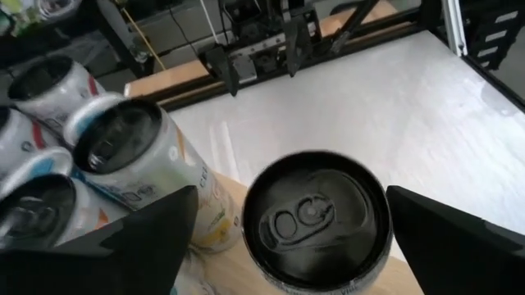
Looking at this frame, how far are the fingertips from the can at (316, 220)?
1.5 centimeters

